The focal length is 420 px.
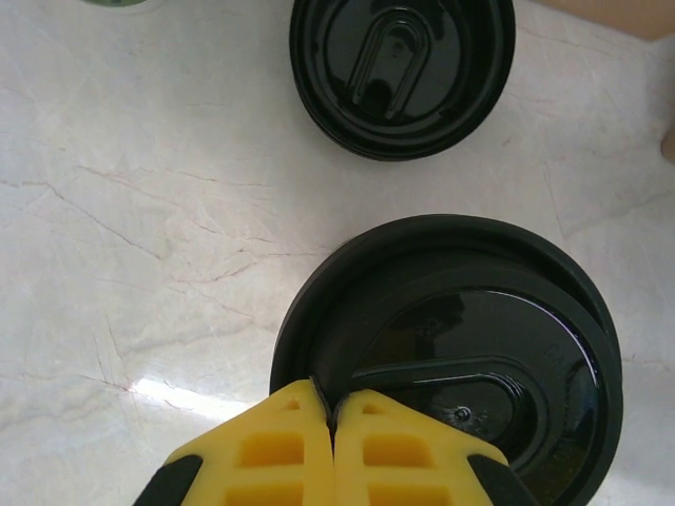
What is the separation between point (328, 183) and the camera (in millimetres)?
202

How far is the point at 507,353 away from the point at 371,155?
0.108 meters

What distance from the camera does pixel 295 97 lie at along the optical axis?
0.195 meters

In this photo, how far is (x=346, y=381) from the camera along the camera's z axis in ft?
0.269

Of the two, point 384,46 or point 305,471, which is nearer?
point 305,471

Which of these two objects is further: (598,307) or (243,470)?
(598,307)

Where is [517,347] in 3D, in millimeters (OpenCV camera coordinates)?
(40, 20, 88)

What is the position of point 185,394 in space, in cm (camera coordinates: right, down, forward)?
(-7.3, 7.0, 20.6)

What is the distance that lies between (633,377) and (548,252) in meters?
0.198

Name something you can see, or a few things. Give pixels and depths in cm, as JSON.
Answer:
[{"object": "black lid", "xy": [454, 337], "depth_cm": 8.7}, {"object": "spare lid", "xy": [401, 63], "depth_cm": 17.9}]

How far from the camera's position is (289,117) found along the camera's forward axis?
196mm

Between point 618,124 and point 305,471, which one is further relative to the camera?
point 618,124

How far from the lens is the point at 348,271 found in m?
0.094

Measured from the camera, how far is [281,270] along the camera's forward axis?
204 millimetres

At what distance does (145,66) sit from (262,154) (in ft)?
0.212

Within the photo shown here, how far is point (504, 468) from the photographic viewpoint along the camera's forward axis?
0.199 ft

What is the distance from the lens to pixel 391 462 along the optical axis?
72 millimetres

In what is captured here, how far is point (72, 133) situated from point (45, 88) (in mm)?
22
